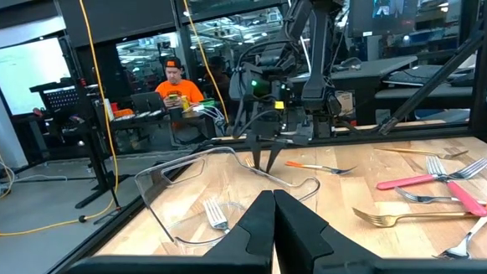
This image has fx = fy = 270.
For the fingers to point straight at the gold fork at x=381, y=220, how much horizontal and vertical travel is needed (millimetres)? Roughly is fine. Return JSON. Use signs: + is right and up.
Answer: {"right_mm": 184, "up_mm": -167}
Compute the distance along the gripper's forward axis from the finger tips to the gold fork at x=381, y=220. Answer in millimetres. Roughly is fine. Return JSON.
Answer: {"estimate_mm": 235}
